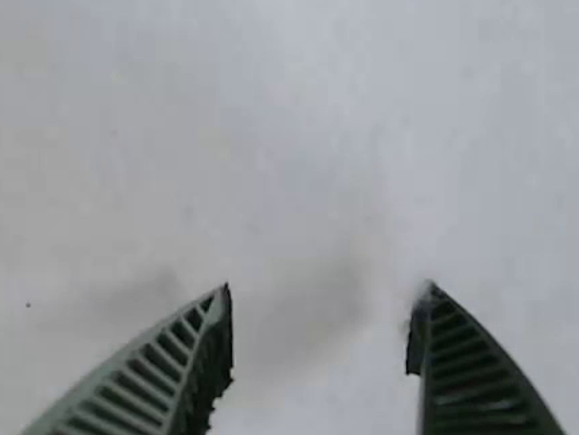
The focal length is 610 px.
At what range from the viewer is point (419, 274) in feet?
0.470

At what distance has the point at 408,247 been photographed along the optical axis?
142 mm

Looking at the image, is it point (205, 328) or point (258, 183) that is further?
point (258, 183)

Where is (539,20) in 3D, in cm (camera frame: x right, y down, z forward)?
(5.8, -4.6, 14.3)

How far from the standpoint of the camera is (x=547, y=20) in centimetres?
14.3

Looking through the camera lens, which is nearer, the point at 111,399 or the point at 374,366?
the point at 111,399

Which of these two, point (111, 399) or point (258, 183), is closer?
point (111, 399)

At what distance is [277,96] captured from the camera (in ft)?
0.445

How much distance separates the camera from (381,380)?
0.471 ft

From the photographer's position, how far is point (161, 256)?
13.4 centimetres

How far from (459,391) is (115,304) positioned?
0.074 metres

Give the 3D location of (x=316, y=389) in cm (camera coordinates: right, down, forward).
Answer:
(0.6, 3.9, 14.2)

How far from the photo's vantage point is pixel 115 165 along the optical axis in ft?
0.431

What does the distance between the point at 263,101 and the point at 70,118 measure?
42 millimetres

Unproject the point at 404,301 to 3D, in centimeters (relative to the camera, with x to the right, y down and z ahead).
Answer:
(2.6, 1.9, 14.3)

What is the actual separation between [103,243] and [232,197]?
0.030 metres

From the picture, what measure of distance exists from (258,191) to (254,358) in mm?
38

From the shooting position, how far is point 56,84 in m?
0.129

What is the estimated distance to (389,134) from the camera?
0.140m

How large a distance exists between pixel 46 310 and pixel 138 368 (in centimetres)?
4.2

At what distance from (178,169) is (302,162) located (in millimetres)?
28
